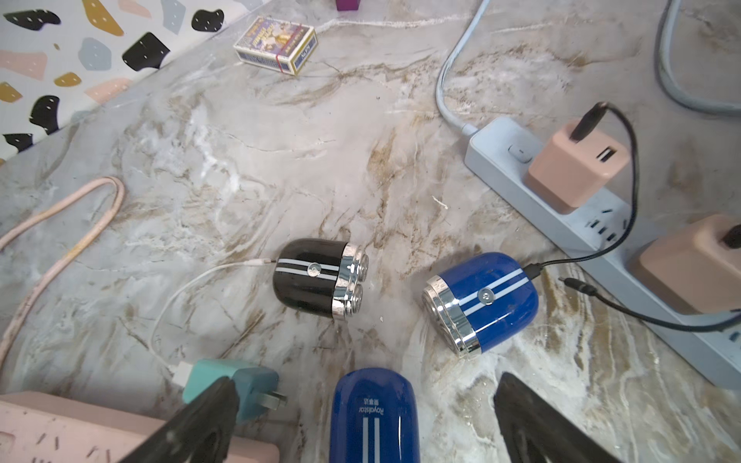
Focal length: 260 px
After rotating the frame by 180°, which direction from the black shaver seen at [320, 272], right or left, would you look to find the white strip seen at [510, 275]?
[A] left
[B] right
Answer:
A
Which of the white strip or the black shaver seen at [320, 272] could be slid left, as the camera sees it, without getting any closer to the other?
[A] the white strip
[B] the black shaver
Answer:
B
